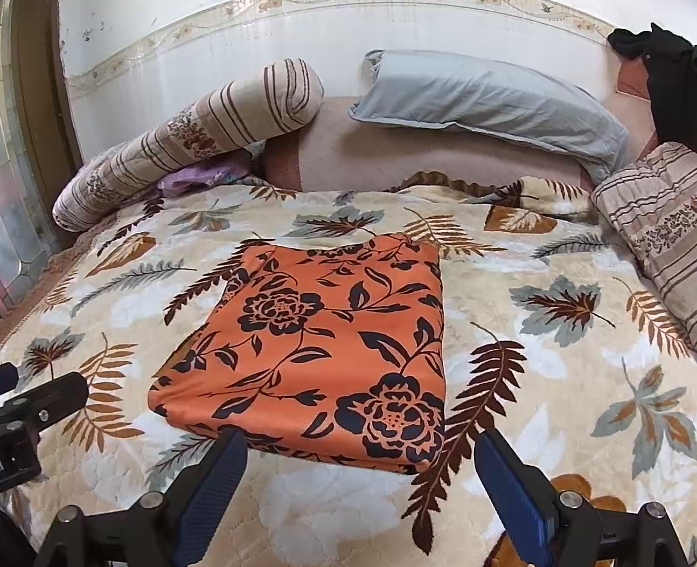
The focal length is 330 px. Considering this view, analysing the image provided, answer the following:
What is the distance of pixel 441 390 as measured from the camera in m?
0.22

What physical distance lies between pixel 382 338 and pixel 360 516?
0.440ft

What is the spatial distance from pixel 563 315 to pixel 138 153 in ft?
2.52

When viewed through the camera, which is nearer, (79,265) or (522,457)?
(522,457)

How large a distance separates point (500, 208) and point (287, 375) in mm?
482

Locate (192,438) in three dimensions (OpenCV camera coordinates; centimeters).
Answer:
(-13.1, 12.2, 22.9)

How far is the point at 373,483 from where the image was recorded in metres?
0.20

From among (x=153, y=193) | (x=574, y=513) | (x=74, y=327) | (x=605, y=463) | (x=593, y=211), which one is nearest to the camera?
(x=574, y=513)

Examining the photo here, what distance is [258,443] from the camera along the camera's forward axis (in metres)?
0.21

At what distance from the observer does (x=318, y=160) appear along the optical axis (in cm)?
64.8

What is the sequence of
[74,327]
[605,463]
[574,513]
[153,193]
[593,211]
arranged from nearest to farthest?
[574,513] → [605,463] → [74,327] → [593,211] → [153,193]

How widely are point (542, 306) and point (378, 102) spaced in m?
0.43

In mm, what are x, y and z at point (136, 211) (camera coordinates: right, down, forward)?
(-503, -190, 665)

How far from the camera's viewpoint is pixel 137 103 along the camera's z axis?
81.1 centimetres

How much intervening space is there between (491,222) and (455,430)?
39.8cm

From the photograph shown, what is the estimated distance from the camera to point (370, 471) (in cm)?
20.2

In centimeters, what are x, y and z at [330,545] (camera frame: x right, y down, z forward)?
(-1.2, 16.1, 15.9)

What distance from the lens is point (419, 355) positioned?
23.9 centimetres

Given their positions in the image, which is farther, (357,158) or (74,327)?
(357,158)

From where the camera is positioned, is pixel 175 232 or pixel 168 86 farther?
pixel 168 86

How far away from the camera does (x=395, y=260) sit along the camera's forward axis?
13.69 inches

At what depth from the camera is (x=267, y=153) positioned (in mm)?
690

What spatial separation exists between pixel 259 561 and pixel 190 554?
145mm
